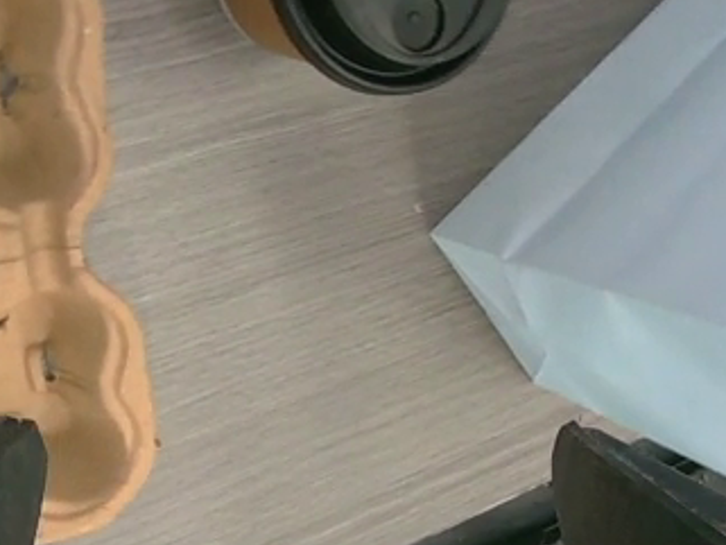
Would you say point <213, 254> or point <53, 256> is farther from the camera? Point <213, 254>.
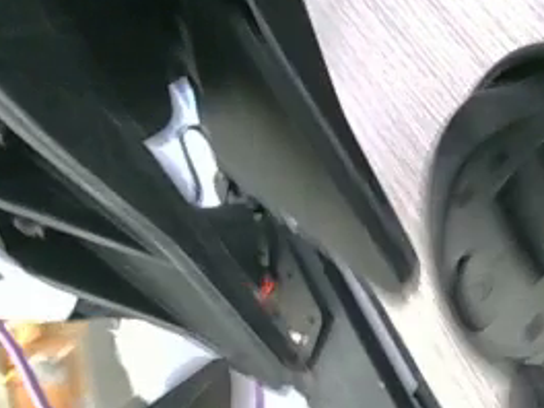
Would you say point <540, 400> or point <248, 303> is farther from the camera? Point <248, 303>.
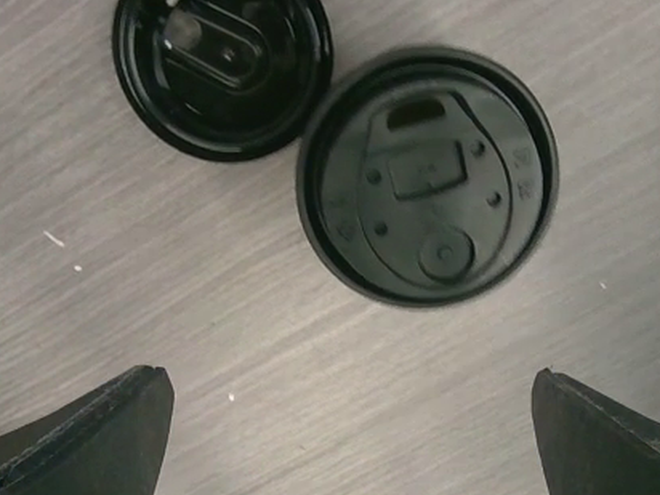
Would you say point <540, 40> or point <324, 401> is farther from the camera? Point <324, 401>.
